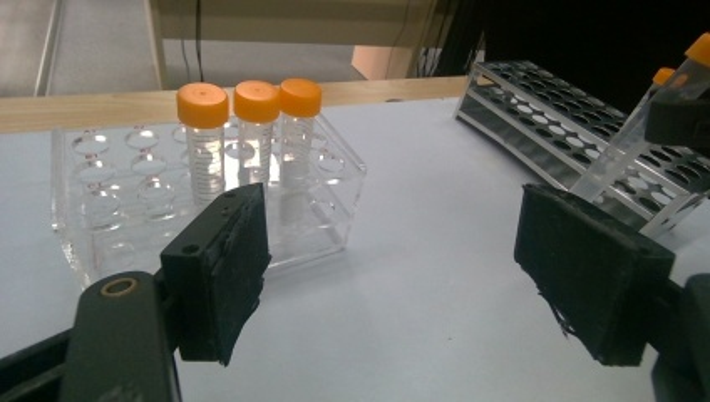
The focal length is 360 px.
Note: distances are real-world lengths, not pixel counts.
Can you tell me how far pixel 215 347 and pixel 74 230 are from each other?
4.83 inches

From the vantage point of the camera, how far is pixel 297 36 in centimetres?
148.7

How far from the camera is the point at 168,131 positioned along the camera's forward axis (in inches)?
8.41

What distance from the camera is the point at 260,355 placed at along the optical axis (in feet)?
0.65

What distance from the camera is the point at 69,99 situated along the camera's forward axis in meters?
0.37

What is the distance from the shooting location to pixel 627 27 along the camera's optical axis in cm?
92.7

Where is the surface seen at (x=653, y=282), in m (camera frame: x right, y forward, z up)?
(0.054, 0.065, -0.015)

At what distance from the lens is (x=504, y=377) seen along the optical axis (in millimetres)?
215

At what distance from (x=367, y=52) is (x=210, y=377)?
223.9 centimetres

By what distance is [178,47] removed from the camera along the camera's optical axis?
1.39 m

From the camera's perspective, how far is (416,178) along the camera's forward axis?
0.35 metres

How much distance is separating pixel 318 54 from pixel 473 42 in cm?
122.3

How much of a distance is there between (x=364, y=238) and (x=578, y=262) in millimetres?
206

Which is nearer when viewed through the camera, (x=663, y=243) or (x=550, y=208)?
(x=550, y=208)

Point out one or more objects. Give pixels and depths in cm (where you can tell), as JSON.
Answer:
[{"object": "held tube", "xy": [625, 154], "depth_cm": 20.6}, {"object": "clear plastic rack", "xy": [76, 208]}]

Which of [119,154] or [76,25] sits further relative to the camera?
[76,25]

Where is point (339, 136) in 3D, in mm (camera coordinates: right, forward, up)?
(-10, 239, 42)

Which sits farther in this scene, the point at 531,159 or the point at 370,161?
the point at 531,159
